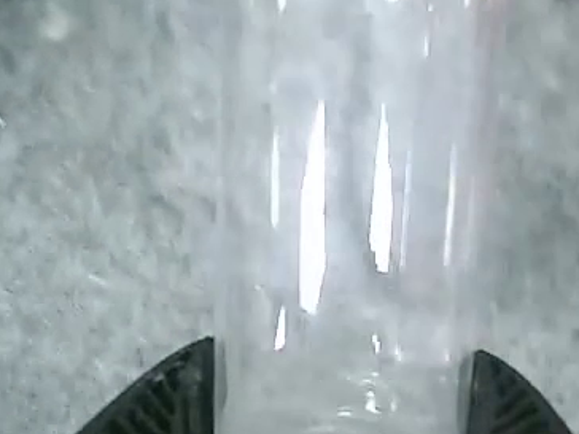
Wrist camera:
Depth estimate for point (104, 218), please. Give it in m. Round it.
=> It's 0.19 metres away.
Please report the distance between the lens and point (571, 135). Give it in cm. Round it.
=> About 17 centimetres from the camera.
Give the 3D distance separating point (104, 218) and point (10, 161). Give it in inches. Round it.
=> It comes to 1 inch.
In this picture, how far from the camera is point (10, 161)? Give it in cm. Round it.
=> I'd estimate 18 centimetres.
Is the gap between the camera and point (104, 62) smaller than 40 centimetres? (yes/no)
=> Yes.
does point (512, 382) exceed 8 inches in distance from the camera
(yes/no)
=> No.
